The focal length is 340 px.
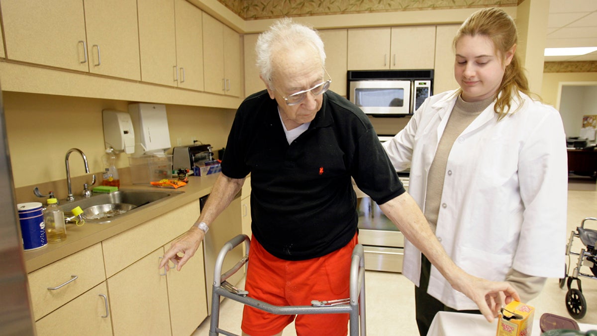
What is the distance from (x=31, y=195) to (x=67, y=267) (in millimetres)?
674

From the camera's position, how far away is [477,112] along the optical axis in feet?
3.97

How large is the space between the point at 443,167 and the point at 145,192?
172 centimetres

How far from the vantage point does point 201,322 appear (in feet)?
7.38

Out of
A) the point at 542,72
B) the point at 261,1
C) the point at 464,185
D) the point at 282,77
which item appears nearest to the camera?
the point at 282,77

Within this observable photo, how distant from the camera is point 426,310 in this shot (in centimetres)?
134

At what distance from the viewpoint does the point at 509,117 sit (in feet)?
3.61

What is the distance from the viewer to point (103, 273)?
1.40 m

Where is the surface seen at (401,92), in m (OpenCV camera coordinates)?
(0.96, -0.71, 3.14)

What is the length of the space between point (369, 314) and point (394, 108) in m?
1.83

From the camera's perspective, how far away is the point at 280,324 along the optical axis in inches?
47.4

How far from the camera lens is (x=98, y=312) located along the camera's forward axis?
4.52 ft

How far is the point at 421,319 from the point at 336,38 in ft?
8.78

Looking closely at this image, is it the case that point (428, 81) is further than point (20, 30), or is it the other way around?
point (428, 81)

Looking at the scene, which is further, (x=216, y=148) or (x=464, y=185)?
(x=216, y=148)

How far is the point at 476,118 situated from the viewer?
1.18 metres

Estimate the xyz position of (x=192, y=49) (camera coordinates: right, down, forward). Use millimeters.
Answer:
(-781, -871, 2473)

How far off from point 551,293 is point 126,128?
3.35 metres

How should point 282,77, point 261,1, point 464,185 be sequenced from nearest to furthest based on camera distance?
1. point 282,77
2. point 464,185
3. point 261,1

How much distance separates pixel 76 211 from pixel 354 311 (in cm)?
121

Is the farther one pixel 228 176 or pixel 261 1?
pixel 261 1

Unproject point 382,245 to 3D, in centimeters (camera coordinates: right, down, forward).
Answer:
(76, 69, 301)

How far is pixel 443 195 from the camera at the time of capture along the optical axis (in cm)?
120
